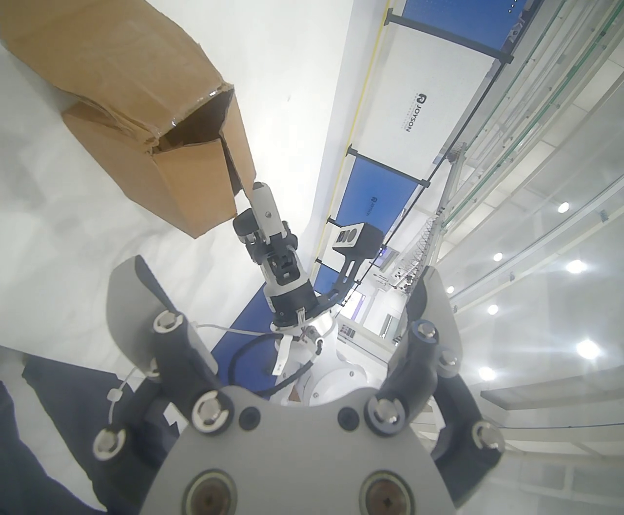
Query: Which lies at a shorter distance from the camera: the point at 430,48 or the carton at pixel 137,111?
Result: the carton at pixel 137,111
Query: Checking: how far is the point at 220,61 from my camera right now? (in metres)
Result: About 0.212 m from the camera.
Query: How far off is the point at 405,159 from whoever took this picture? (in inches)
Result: That's 114.2 in.
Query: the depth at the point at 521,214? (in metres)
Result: It's about 4.191 m away.
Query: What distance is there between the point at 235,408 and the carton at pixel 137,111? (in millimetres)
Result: Approximately 134 mm.
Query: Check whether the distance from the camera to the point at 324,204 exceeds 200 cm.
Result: Yes
